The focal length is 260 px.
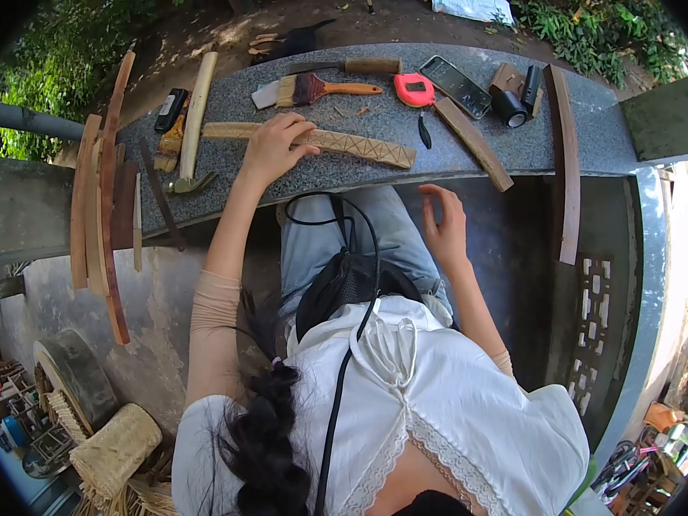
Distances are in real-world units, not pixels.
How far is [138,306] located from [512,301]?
6.151 ft

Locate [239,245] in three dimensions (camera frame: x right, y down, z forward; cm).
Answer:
(-14.6, -1.8, 34.6)

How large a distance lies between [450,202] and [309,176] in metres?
0.230

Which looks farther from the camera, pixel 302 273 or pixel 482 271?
pixel 482 271

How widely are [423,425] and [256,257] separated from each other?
0.914 meters

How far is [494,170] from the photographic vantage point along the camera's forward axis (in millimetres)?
393

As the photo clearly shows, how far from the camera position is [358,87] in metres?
0.399

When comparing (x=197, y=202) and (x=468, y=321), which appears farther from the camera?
(x=197, y=202)

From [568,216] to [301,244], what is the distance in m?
0.546

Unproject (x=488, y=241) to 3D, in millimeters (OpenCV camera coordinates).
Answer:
(610, -71, 998)

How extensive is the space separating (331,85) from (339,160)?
0.481ft

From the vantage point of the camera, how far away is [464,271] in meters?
0.367

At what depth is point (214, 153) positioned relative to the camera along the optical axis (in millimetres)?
428

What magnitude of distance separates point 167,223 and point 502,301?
1.234m

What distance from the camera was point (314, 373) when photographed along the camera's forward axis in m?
0.218

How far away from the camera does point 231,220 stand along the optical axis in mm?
334

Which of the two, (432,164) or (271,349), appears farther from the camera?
(432,164)

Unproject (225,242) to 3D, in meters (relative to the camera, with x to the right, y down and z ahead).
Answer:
(-0.162, -0.022, 0.332)

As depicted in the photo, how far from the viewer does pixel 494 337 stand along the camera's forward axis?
1.126 feet

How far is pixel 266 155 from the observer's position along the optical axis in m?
0.332

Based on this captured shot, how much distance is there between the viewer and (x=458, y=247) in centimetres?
36.3

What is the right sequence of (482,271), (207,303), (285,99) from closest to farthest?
1. (207,303)
2. (285,99)
3. (482,271)

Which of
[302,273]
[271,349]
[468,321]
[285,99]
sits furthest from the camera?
[302,273]
